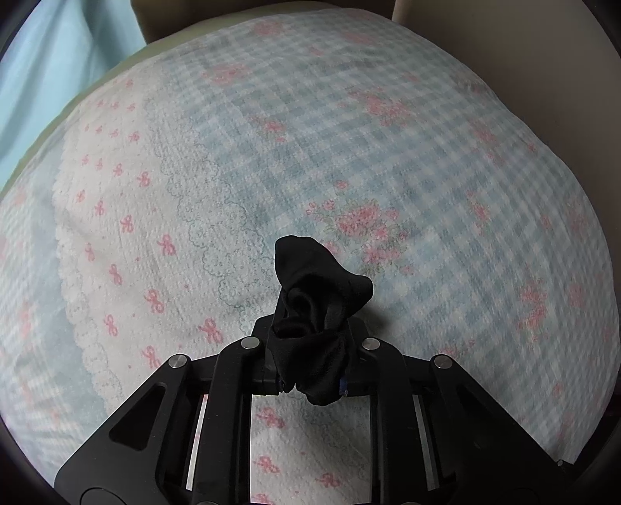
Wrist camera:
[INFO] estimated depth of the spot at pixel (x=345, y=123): 16.8cm
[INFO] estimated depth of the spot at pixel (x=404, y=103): 18.0cm
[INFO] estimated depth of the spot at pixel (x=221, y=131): 16.3cm
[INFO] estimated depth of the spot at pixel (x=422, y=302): 12.7cm
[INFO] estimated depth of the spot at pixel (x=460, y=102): 18.9cm
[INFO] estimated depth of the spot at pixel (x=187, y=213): 14.0cm
